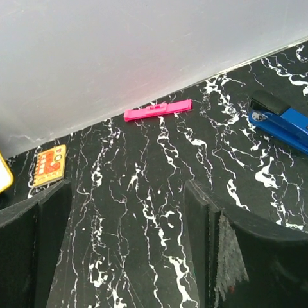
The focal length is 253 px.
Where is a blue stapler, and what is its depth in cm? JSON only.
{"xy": [291, 126], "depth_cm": 37.8}
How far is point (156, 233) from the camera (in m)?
0.401
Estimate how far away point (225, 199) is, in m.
0.391
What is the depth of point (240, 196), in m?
0.384
